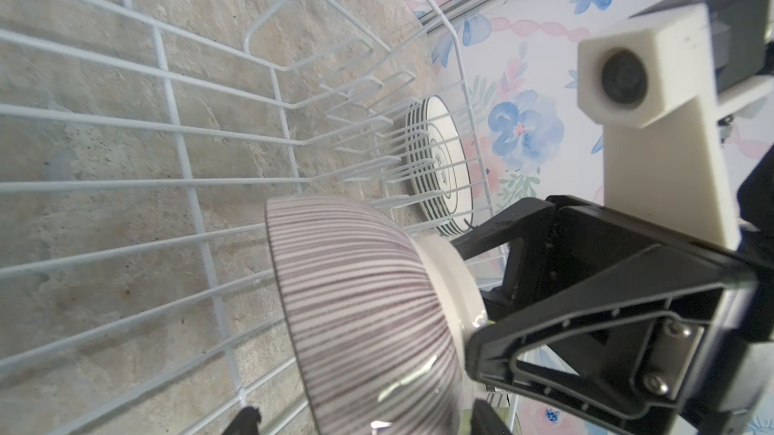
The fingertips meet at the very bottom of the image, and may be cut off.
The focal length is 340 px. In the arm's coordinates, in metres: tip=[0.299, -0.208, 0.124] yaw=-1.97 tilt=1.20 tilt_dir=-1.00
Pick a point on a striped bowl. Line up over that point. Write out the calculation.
Striped bowl: at (367, 324)
Spot straight below the gripper: (355, 425)
Gap right in the image ≈ -0.015 m, after correcting for the viewing angle (in raw pixels, the point is right of the landing spot)
Gap up in the image ≈ 0.022 m
Image right, in the arm's axes = (cos(yaw), sin(yaw)) = (cos(-1.97), sin(-1.97)) = (-0.389, -0.921)
Image up, in the arm's axes = (-sin(yaw), cos(yaw)) = (0.921, -0.389)
Move = gap right · image right + gap up · image up = -0.015 · (-0.389, -0.921) + 0.022 · (0.921, -0.389) = (0.026, 0.005) m
Goal = tip + move = (0.299, -0.208) + (0.026, 0.005) = (0.325, -0.203) m
Length of the move = √(0.026² + 0.005²) = 0.026 m
Lined up before moving (within 0.02 m)? 0.026 ≥ 0.02, so no
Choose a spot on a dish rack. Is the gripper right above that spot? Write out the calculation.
Dish rack: at (364, 141)
Spot straight below the gripper: (355, 425)
Gap right in the image ≈ 0.183 m
Gap up in the image ≈ 0.246 m
Image right, in the arm's axes = (cos(yaw), sin(yaw)) = (cos(-1.97), sin(-1.97)) = (-0.389, -0.921)
Image up, in the arm's axes = (-sin(yaw), cos(yaw)) = (0.921, -0.389)
Move = gap right · image right + gap up · image up = 0.183 · (-0.389, -0.921) + 0.246 · (0.921, -0.389) = (0.155, -0.264) m
Goal = tip + move = (0.299, -0.208) + (0.155, -0.264) = (0.454, -0.472) m
Length of the move = √(0.155² + (-0.264)²) = 0.306 m
Lined up (within 0.02 m)? 0.306 ≥ 0.02, so no
